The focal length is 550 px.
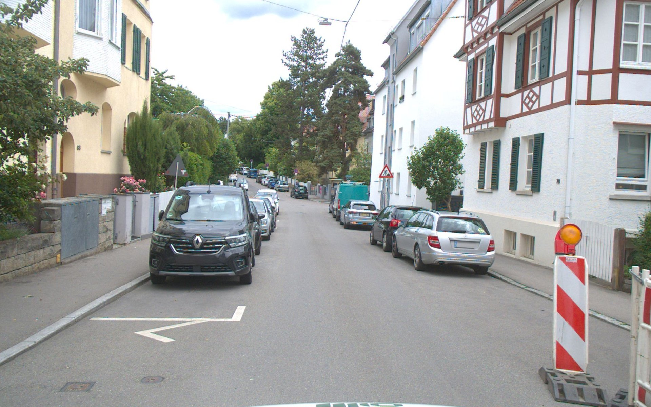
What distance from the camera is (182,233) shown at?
9202 mm

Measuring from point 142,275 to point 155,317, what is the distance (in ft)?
11.5

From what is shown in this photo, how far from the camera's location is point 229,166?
1606 inches

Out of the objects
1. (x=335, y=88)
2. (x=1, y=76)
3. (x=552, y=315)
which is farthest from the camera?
(x=335, y=88)

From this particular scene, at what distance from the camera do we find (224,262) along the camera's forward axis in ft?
30.3

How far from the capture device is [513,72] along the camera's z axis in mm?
17638

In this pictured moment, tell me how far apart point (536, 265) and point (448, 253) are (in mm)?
3431

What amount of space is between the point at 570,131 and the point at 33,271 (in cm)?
1254

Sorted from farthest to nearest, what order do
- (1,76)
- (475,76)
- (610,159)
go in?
(475,76) > (610,159) > (1,76)

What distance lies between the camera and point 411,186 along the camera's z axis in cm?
3152

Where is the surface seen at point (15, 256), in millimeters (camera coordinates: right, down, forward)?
(-5119, 865, 8890)

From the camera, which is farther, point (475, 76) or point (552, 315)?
point (475, 76)

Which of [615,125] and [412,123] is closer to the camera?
[615,125]

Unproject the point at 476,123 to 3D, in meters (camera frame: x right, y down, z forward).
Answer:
(5.30, -2.64, 19.87)

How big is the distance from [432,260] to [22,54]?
9.03 metres

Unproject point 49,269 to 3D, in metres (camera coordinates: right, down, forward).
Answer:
(-5.22, 1.22, 10.18)

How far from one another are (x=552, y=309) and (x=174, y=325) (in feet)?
20.0

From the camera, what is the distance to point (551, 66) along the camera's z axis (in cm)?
1502

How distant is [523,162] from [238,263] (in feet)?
35.2

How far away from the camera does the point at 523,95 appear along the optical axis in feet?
55.4

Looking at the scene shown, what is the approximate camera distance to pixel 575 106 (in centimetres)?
1393

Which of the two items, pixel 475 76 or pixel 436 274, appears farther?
pixel 475 76

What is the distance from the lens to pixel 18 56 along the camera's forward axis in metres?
6.18
